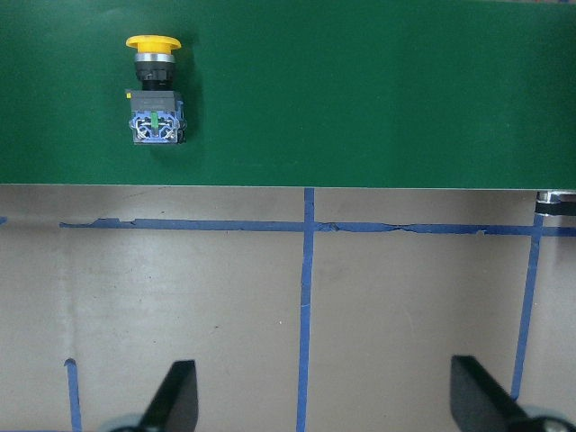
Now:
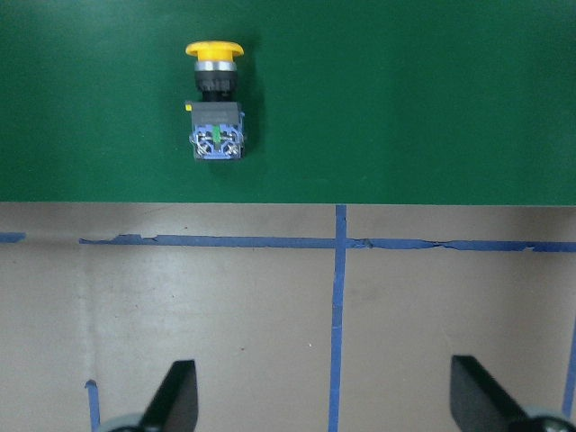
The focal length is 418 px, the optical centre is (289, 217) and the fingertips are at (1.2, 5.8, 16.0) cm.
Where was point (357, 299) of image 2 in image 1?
[324, 278]
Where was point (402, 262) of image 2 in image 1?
[366, 244]
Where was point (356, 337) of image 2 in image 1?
[324, 315]
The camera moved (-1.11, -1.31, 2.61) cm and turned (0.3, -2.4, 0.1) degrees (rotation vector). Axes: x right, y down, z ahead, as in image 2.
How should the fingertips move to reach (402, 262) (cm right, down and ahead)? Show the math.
Same point in image 1: (366, 244)
Lens distortion: small
Without the rotation = (366, 244) rotated by (-0.3, 2.4, -0.1) degrees = (384, 246)
Disparity in x = 384 − 402 = -18 px
Pixels from centre = 384 − 289 = 95 px
Depth = (focal length × move right − pixels from centre × move ahead) / disparity = (418 × (-1.11) − 95 × 2.61) / (-18) = (-463.98 − 247.95) / (-18) = -711.93 / (-18) = 39.6 cm
Right of the camera = (x − centre x) × depth / focal length = (402 − 289) × 39.6 / 418 = 10.7 cm
Down from the camera = (y − centre y) × depth / focal length = (262 − 217) × 39.6 / 418 = 4.3 cm
From the fingertips = (right, down, depth) − fingertips = (10.7, 4.3, 39.6) − (1.2, 5.8, 16.0) = (9.5, -1.5, 23.6) cm
Between the fingers? no
